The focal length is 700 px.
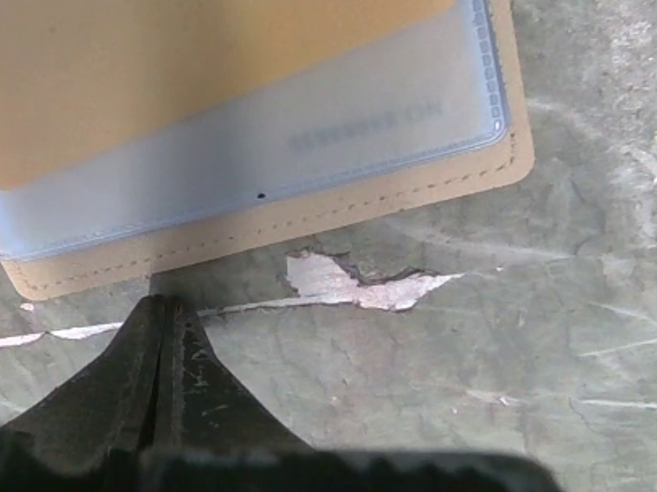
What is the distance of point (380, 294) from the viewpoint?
0.147 metres

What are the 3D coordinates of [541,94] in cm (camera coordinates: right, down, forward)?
(3.5, -2.6, 12.6)

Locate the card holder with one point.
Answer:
[276,223]

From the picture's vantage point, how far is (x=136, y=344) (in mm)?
108

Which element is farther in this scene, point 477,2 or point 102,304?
point 102,304

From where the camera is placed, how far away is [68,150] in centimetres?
11.6

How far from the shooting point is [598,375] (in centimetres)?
15.7

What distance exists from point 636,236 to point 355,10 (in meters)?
0.070

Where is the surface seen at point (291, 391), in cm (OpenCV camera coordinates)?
(-0.9, 3.3, 16.0)

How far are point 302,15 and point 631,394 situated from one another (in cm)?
10.8

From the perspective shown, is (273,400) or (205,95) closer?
(205,95)

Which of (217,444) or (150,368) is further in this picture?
(150,368)

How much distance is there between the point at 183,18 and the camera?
0.106 metres

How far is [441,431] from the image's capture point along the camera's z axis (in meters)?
0.165

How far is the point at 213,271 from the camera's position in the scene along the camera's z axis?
144 mm

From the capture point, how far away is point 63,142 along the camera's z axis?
0.379 feet

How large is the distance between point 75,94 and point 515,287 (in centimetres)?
9.2

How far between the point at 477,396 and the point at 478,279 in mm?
30
